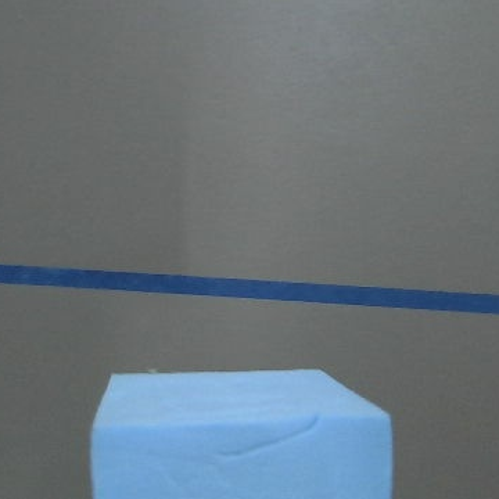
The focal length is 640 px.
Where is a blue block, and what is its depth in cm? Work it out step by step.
Position in the image: (211, 451)
Edge pixels: (92, 450), (391, 450)
Size in pixels = 391 - 92 = 299 px
Real size ≈ 6.0 cm
Depth = focal length * real size / size in pixels = 640 * 6.0 / 299 = 12.8 cm
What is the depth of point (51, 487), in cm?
32.1
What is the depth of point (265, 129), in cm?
34.3
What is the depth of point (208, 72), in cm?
34.6
